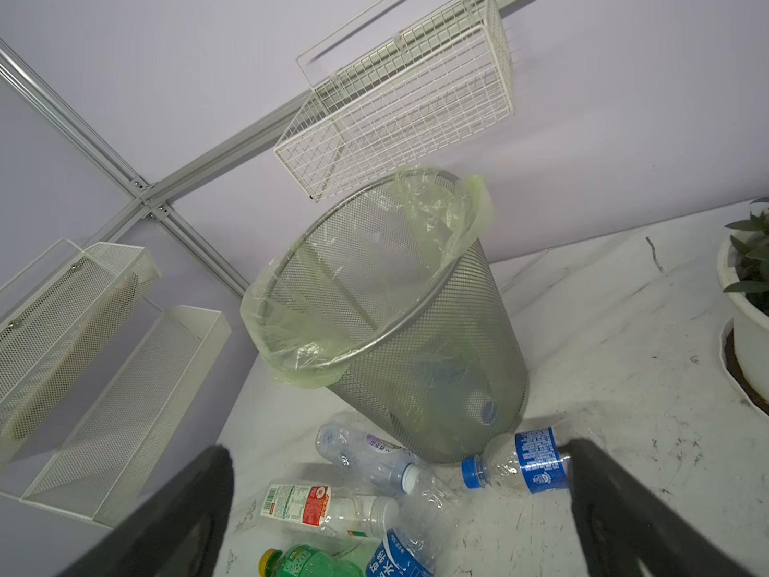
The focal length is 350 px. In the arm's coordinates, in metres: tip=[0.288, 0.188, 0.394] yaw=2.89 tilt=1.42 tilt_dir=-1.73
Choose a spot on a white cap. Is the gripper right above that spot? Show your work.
White cap: pixel (409, 478)
Where the gripper would land: below the image
Gap right in the image ~ -0.174 m
Gap up in the image ~ 0.152 m
Image right, in the arm's axes = (cos(yaw), sin(yaw)) = (cos(2.89), sin(2.89)) = (-0.969, 0.249)
Image up, in the arm's axes = (-sin(yaw), cos(yaw)) = (-0.249, -0.969)
Move = gap right * image right + gap up * image up = -0.174 * (-0.969, 0.249) + 0.152 * (-0.249, -0.969) = (0.131, -0.191) m
Target = tip + move = (0.288, 0.188) + (0.131, -0.191) = (0.419, -0.003) m
Distance to move = sqrt(0.131**2 + (-0.191)**2) = 0.232 m
Lined up (within 0.02 m)? 0.232 >= 0.02, so no
